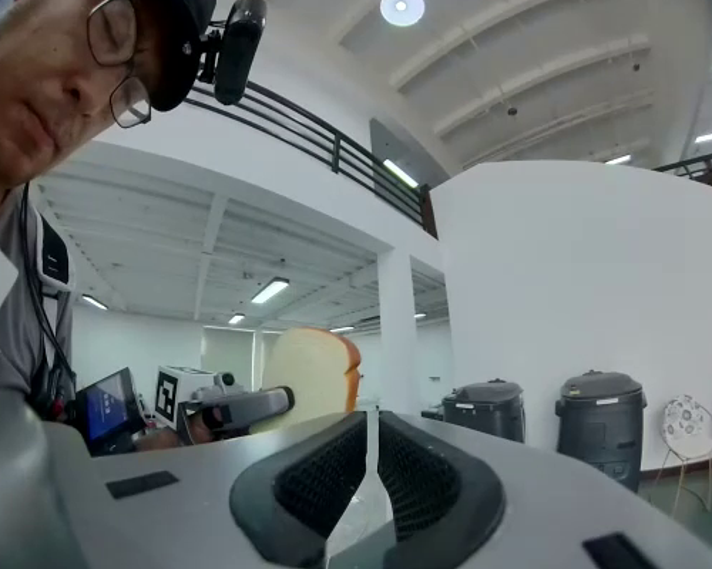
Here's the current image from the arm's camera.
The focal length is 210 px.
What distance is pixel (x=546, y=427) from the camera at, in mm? approximately 1280 mm
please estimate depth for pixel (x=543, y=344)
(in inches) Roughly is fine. approximately 60 in
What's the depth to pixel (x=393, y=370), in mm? approximately 1647 mm
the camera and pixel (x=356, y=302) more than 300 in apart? nope
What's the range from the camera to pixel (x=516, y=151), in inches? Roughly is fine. approximately 162 in
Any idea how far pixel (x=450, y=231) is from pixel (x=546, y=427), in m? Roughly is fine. approximately 2.41 m
